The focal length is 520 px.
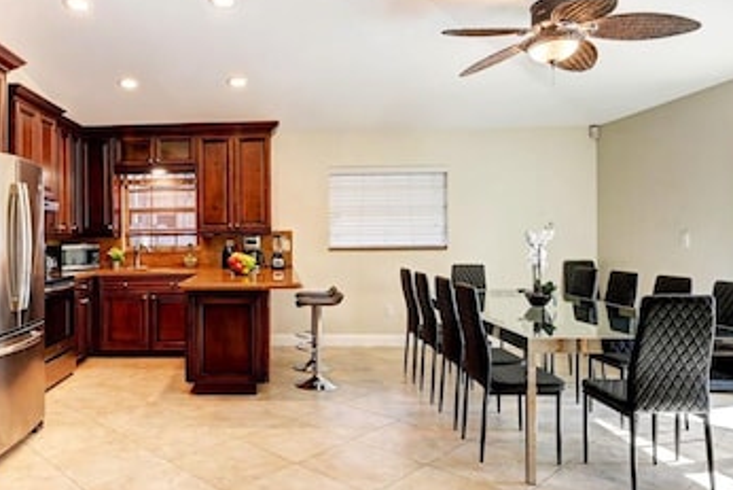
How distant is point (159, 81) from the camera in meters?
4.58

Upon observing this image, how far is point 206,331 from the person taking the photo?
401cm

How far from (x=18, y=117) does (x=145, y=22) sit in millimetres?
1371

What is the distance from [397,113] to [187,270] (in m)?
2.86

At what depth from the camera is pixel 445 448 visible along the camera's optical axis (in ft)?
10.7

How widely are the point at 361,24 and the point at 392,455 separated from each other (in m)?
3.10

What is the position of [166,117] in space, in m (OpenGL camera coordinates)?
(-2.20, 1.38, -5.28)

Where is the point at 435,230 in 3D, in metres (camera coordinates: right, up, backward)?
(0.71, 0.17, -6.47)

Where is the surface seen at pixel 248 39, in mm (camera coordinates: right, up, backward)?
(-994, 1678, -4130)

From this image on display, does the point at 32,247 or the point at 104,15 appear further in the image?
the point at 104,15

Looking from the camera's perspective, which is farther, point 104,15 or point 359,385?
point 359,385

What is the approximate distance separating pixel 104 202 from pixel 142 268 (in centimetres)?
86

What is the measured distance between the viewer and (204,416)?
3.48m

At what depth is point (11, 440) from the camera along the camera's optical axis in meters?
2.54

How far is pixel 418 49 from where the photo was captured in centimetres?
461

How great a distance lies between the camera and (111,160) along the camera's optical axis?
535 cm

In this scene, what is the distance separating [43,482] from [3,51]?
2.78 m

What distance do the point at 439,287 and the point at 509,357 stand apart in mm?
711

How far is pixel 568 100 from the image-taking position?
5937 millimetres

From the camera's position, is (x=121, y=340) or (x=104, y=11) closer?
(x=104, y=11)

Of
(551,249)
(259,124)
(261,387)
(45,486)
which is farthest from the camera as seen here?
(551,249)

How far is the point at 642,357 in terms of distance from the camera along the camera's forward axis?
282 centimetres

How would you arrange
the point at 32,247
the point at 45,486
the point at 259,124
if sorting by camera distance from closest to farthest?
the point at 45,486
the point at 32,247
the point at 259,124
